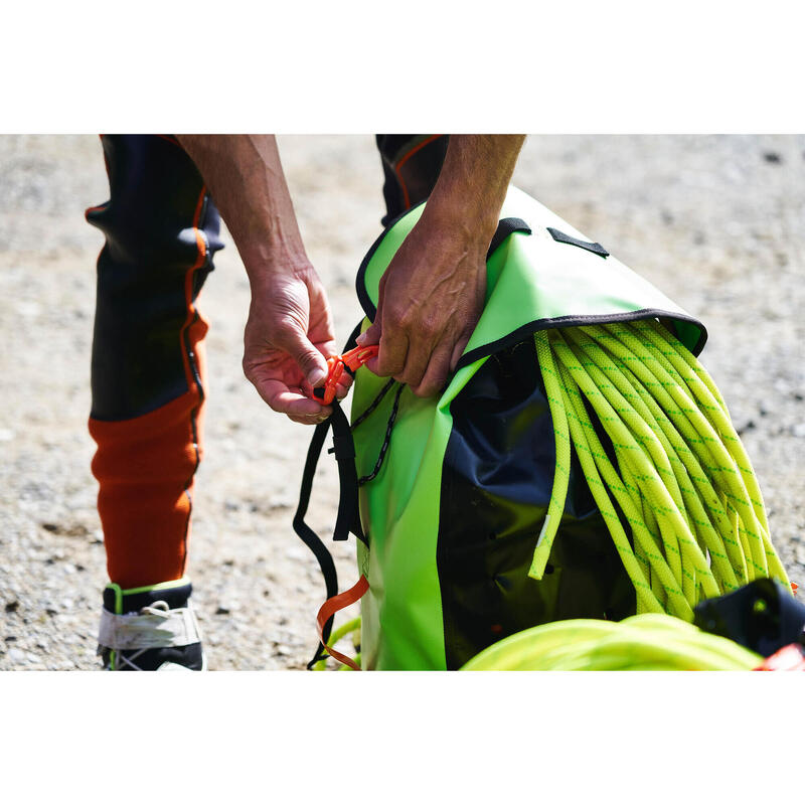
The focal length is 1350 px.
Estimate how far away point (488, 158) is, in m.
1.071
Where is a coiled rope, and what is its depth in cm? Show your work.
Pixel: (655, 465)
Opposite edges: (583, 329), (721, 592)
Size in pixels = √((721 - 583)² + (592 - 329)²) = 297 px
Physical size ≈ 22.1 cm
Distance = focal length · physical size / size in pixels = 1350 · 22.1 / 297 = 100.5 cm
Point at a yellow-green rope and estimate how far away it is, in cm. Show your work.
Pixel: (615, 647)
Opposite edges: (464, 665), (760, 656)
Size in pixels = √((760 - 464)² + (665 - 656)²) = 296 px
Physical size ≈ 19.3 cm
Distance = focal length · physical size / size in pixels = 1350 · 19.3 / 296 = 88.0 cm
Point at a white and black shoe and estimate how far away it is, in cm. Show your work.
Pixel: (150, 629)
Opposite edges: (101, 623), (200, 635)
Size in pixels = √((200 - 101)² + (635 - 623)²) = 100 px
Physical size ≈ 10.0 cm
Distance = focal length · physical size / size in pixels = 1350 · 10.0 / 100 = 135.0 cm
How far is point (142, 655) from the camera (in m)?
1.336
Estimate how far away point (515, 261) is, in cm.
106.9
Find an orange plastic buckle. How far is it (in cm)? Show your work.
Pixel: (338, 370)
Opposite edges: (314, 397), (376, 344)
Size in pixels = √((376 - 314)² + (397 - 344)²) = 82 px
Physical size ≈ 6.9 cm
Distance = focal length · physical size / size in pixels = 1350 · 6.9 / 82 = 113.6 cm
